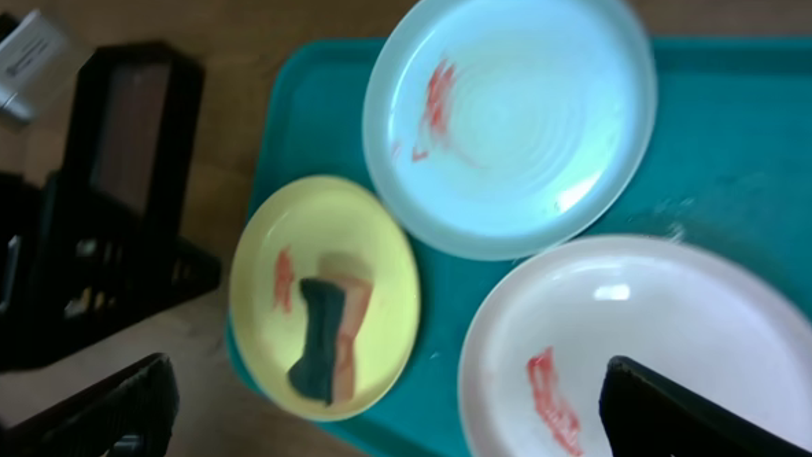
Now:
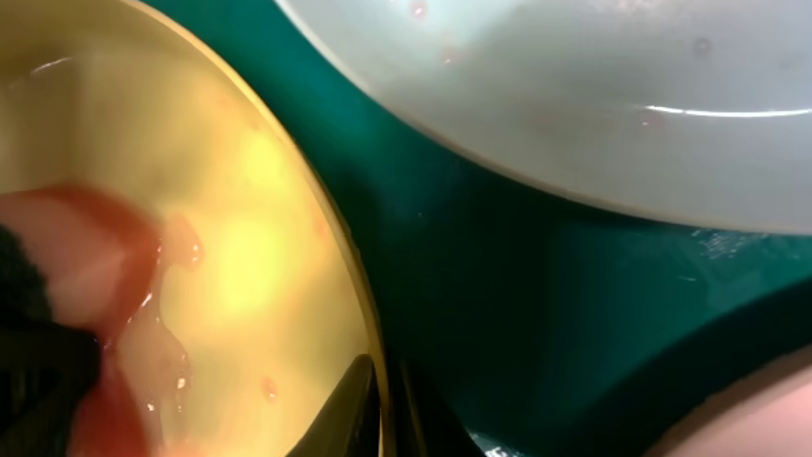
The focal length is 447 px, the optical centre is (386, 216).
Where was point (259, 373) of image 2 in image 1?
[390, 291]
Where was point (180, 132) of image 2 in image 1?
[371, 212]
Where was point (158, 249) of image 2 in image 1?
[358, 250]
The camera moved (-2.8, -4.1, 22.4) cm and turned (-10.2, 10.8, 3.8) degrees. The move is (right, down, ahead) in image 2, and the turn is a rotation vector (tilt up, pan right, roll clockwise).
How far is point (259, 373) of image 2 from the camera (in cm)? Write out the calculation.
In image 1: (390, 291)
Lens distortion: small
Corrected for the turn = (390, 291) rotated by (10.2, -10.8, -3.8) degrees = (308, 213)
Disparity in y = 213 - 373 = -160 px
Pixels from centre = 213 - 216 = -3 px
Depth = (focal length × move down - pixels from centre × move ahead) / disparity = (447 × (-4.1) - (-3) × 22.4) / (-160) = (-1832.7 - (-67.2)) / (-160) = -1765.5 / (-160) = 11.0 cm
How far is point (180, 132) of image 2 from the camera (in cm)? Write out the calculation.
In image 1: (371, 212)
Lens distortion: small
Corrected for the turn = (371, 212) rotated by (10.2, -10.8, -3.8) degrees = (281, 134)
Disparity in x = 281 - 180 = 101 px
Pixels from centre = 281 - 386 = -105 px
Depth = (focal length × move right - pixels from centre × move ahead) / disparity = (447 × (-2.8) - (-105) × 22.4) / 101 = (-1251.6 - (-2352)) / 101 = 1100.4 / 101 = 10.9 cm
